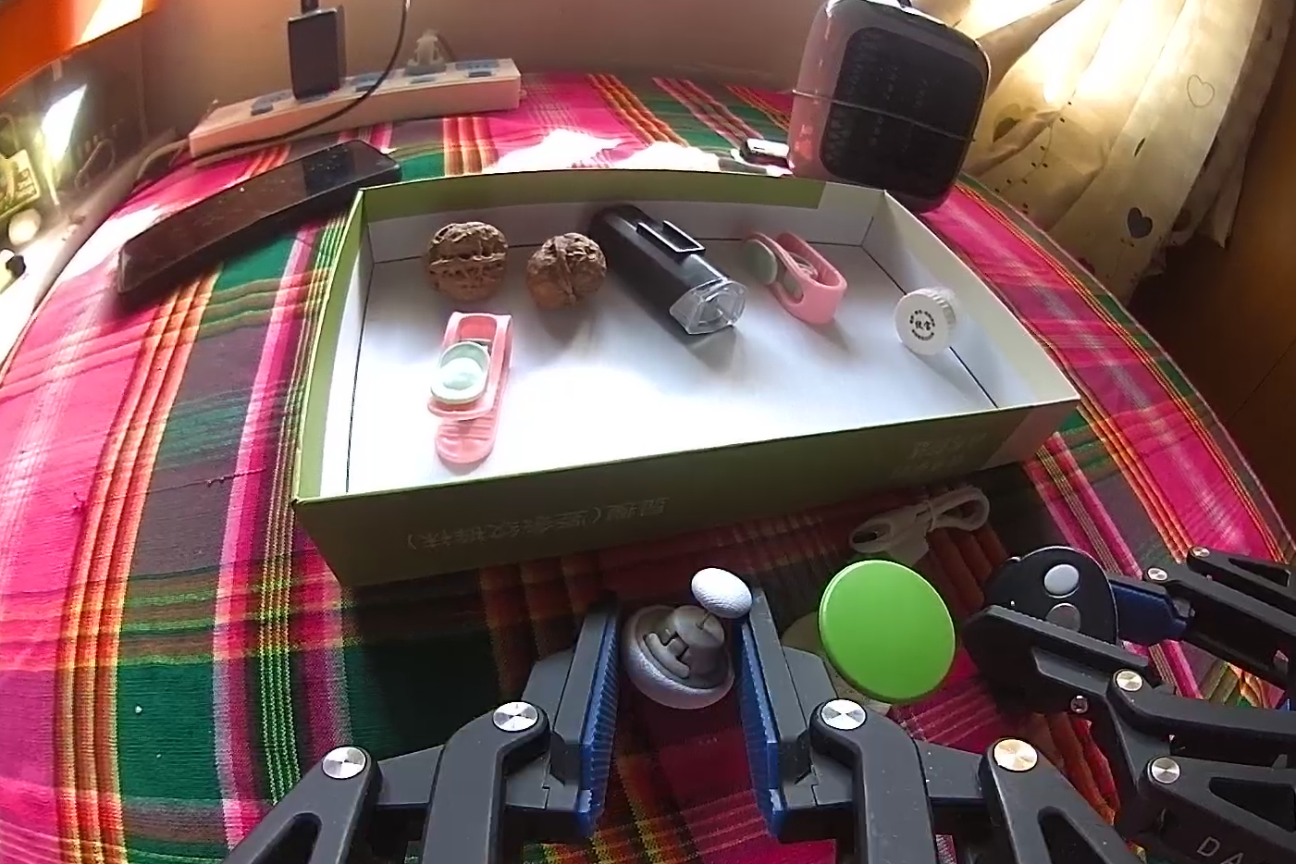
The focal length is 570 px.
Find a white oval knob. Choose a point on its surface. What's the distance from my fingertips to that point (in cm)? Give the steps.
Where the fingertips would meet: pixel (673, 609), depth ≈ 13.1 cm
White oval knob: pixel (722, 589), depth ≈ 10.6 cm
Ahead = object depth − fingertip depth = 10.6 − 13.1 = -2.5 cm
Right of the fingertips ≈ 0.9 cm
Down from the fingertips ≈ -1.0 cm
Straight-line distance = √(ahead² + right² + down²) = √((-2.5)² + 0.9² + (-1.0)²) = 2.8 cm
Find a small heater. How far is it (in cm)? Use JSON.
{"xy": [893, 97], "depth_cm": 26.0}
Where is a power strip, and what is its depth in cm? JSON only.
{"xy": [367, 113], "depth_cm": 29.7}
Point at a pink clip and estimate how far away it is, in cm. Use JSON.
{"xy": [796, 275], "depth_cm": 21.3}
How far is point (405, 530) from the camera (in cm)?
10.9
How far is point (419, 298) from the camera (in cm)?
18.8
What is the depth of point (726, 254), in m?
0.238
